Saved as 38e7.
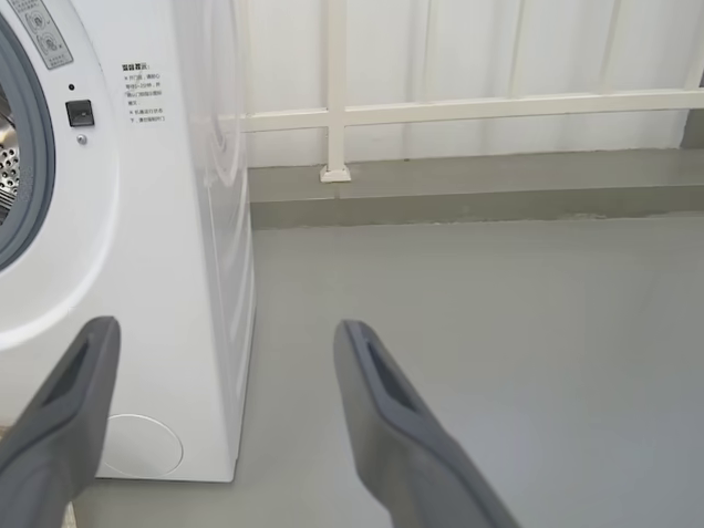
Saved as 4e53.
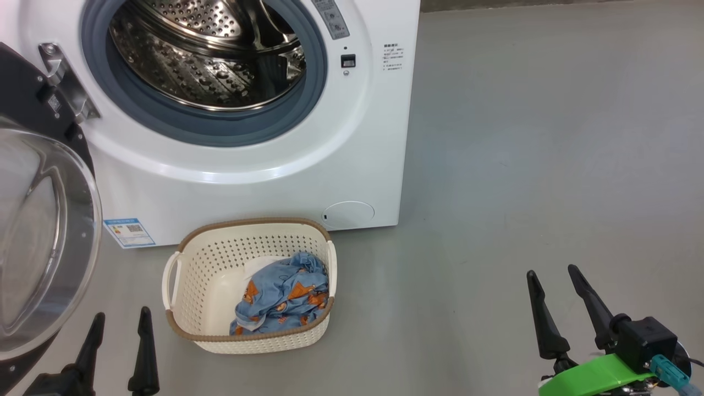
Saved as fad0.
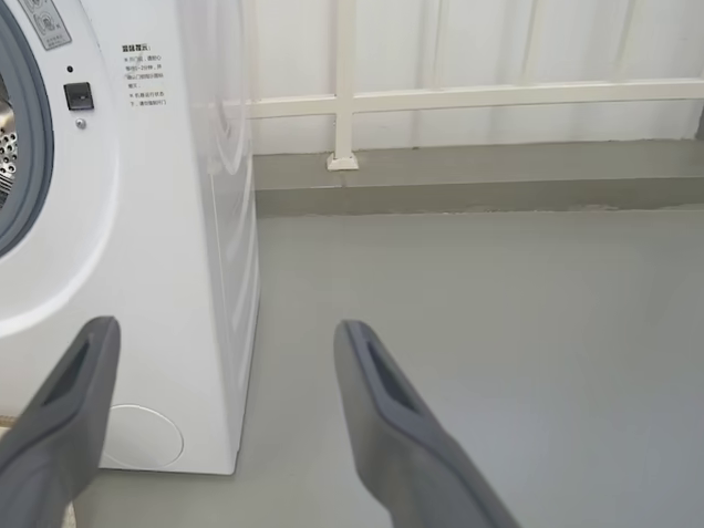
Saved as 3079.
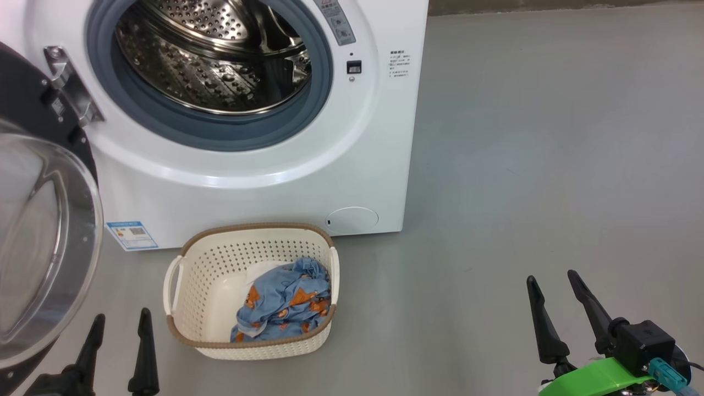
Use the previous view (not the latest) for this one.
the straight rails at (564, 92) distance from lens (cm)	125
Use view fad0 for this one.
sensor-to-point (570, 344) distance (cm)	89
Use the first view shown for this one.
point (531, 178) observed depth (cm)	132
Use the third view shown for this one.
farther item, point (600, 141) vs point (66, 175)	point (600, 141)
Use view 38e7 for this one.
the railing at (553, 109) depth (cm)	128
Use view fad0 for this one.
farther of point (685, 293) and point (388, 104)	point (388, 104)
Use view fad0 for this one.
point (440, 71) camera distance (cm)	124
